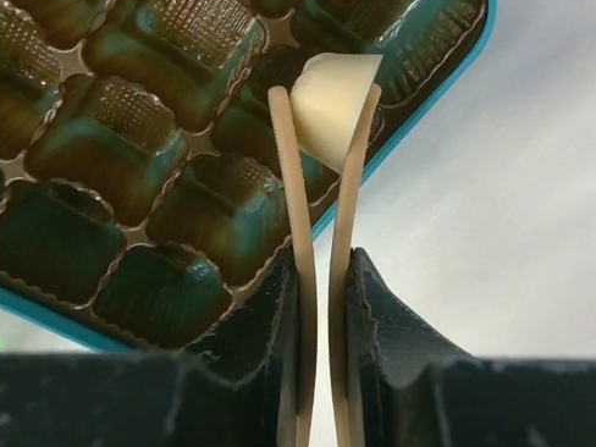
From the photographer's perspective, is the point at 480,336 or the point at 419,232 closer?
the point at 419,232

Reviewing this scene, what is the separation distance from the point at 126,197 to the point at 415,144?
0.381 ft

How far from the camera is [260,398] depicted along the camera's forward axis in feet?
0.19

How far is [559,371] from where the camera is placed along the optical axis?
33 millimetres

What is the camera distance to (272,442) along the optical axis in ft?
0.22

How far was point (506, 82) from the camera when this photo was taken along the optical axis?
203mm

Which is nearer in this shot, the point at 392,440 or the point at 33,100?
the point at 392,440

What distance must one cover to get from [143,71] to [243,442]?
0.465ft

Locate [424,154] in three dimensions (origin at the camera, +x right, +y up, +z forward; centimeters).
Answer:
(5.4, 2.9, 22.1)

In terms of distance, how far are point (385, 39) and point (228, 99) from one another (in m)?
0.06

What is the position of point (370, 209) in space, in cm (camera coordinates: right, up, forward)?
(3.3, 0.6, 23.6)

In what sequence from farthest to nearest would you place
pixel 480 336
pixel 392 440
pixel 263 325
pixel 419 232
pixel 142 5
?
pixel 480 336 > pixel 419 232 > pixel 142 5 > pixel 263 325 > pixel 392 440

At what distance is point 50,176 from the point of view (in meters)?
0.18

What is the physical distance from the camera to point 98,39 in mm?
158

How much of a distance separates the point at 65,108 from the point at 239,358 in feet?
0.44

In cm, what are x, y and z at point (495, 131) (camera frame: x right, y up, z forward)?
(8.3, 3.9, 21.5)

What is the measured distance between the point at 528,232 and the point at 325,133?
0.16 m

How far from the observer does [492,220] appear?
9.37 inches

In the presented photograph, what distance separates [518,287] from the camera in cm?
25.9

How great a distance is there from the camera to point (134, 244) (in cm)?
18.4

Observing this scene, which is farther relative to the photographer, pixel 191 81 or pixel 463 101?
pixel 463 101

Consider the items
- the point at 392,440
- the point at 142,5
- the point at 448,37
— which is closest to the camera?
the point at 392,440

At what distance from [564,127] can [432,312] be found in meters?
0.11
